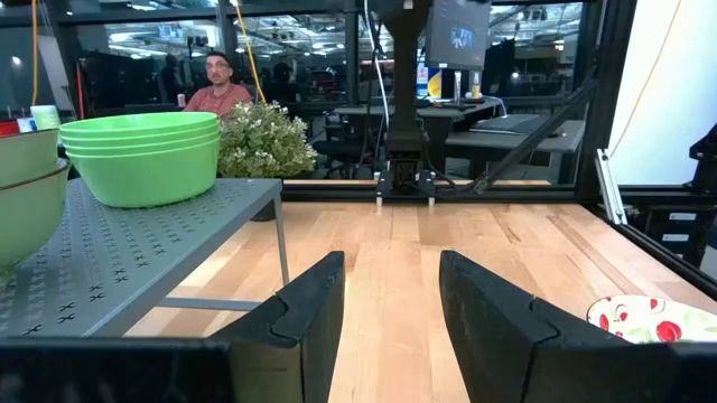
<question>How far into the scene is point (150, 322), counting from the camera? Tell me briefly.</question>
<answer>396 mm from the camera.</answer>
<question>Quick sanity check: point (136, 279) more than 90 mm out from the camera? Reply YES or NO.</question>
<answer>YES.</answer>
<question>Distance of point (313, 38) from camera < 7200 mm? Reply YES or NO.</question>
<answer>YES.</answer>
<question>Compute the depth of point (93, 65) in camera coordinates. Answer in a sentence.</question>
<answer>It's roughly 3018 mm from the lens.</answer>
<question>Which has the larger depth value, point (517, 212) or point (186, 314)? Answer in a sentence.</question>
<answer>I think point (517, 212).</answer>
<question>If I'm looking through this camera, how far away is point (34, 168)? Answer in a sentence.</question>
<answer>It's roughly 163 mm from the lens.</answer>
<question>Give the 3D distance separating point (136, 279) and point (313, 38). Tell me briefly.</question>
<answer>Close to 3039 mm.</answer>
